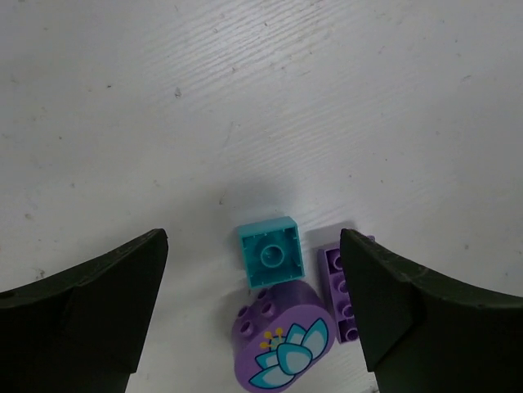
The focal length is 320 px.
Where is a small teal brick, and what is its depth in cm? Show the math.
Position in the image: (270, 243)
Edge pixels: (243, 258), (299, 246)
Size in the image = √((299 - 243)² + (258 - 246)²) = 57 px
Actual size ≈ 3.1 cm
Depth = focal length × actual size / size in the image = 320 × 3.1 / 57 = 17.4 cm
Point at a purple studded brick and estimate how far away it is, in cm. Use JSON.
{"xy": [283, 304], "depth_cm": 17.3}
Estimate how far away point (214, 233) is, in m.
0.187
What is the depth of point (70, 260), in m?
0.178
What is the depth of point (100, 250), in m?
0.179
